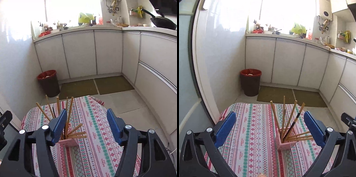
[INFO] spatial distance the cloth-covered table at (248, 136) to the surface at (225, 153) (inches): 6.0
[INFO] spatial distance the surface at (335, 73) to the surface at (267, 18) (inches): 61.0
[INFO] spatial distance the surface at (284, 32) to the surface at (298, 105) (inches): 56.7
[INFO] spatial distance the surface at (293, 75) to the surface at (279, 92) (inches): 12.5
[INFO] measured depth of the cloth-covered table at (248, 136) (inches): 14.1
[INFO] the surface at (298, 105) distance from viewpoint (inches): 22.6
